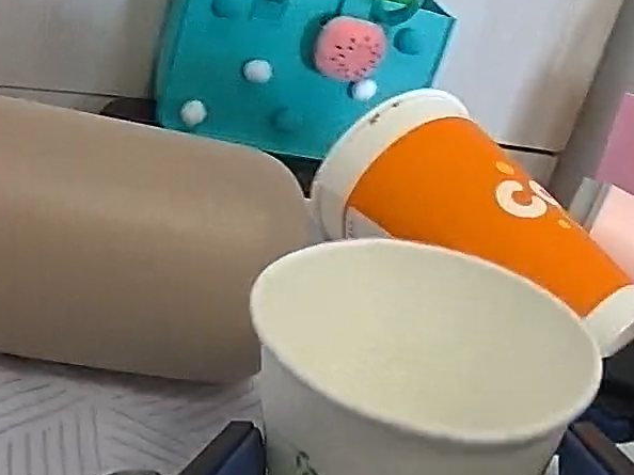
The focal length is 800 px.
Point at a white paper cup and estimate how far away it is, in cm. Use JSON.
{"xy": [433, 439], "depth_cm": 11.9}
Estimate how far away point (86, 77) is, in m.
0.894
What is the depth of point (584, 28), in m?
1.207
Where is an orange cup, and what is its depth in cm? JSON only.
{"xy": [415, 169], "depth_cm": 31.2}
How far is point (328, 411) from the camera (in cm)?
12.4
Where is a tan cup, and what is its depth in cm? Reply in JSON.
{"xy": [95, 241], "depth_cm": 20.1}
